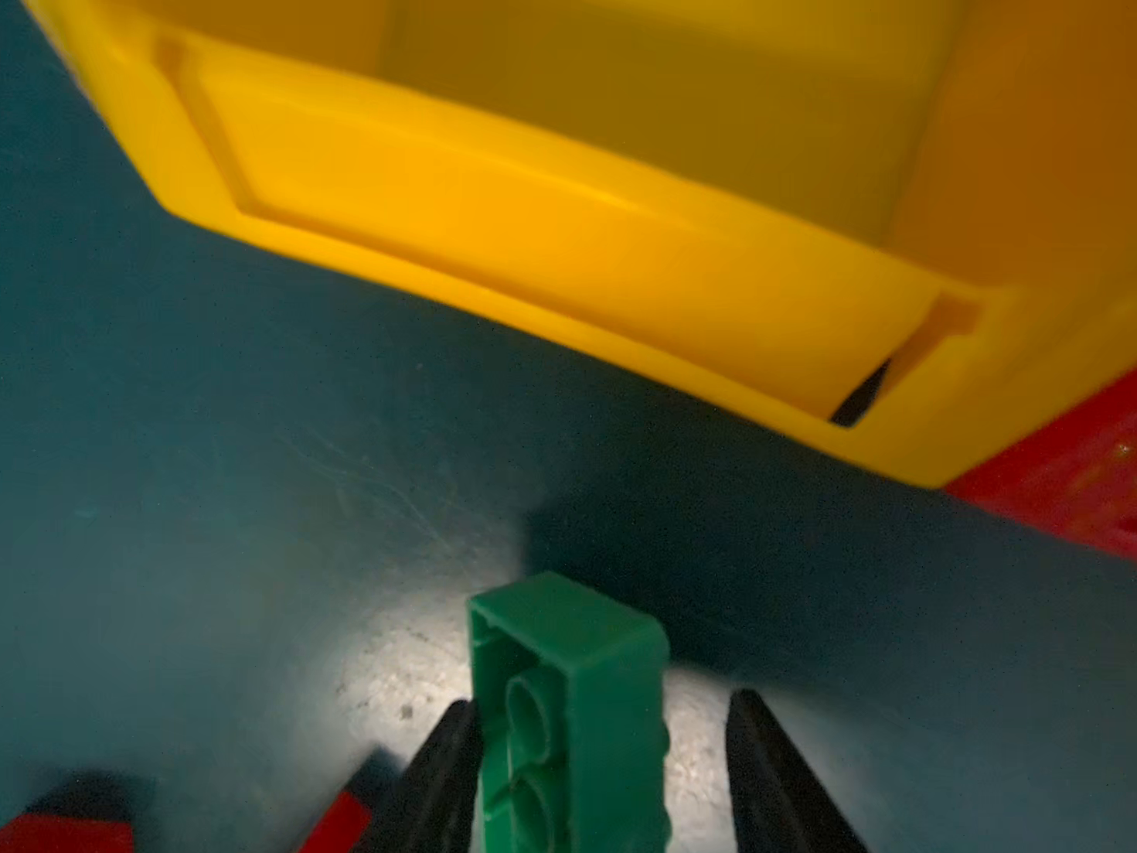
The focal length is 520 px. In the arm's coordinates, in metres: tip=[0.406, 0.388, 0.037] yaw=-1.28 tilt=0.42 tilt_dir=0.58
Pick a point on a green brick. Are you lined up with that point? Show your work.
Green brick: pixel (574, 772)
Going straight down, the gripper lands at: (576, 732)
Error right in the image ≈ 0.002 m
Error up in the image ≈ 0.008 m, after correcting for the viewing angle (in raw pixels, the point is below the landing spot)
Image right, in the arm's axes = (cos(yaw), sin(yaw)) = (cos(-1.28), sin(-1.28)) = (0.287, -0.958)
Image up, in the arm's axes = (-sin(yaw), cos(yaw)) = (0.958, 0.287)
Move = error right × image right + error up × image up = 0.002 × (0.287, -0.958) + 0.008 × (0.958, 0.287) = (0.008, 0.000) m
Target = tip + move = (0.406, 0.388) + (0.008, 0.000) = (0.414, 0.388) m
Length of the move = √(0.008² + 0.000²) = 0.008 m
Lined up (within 0.02 m)? 0.008 < 0.02, so yes
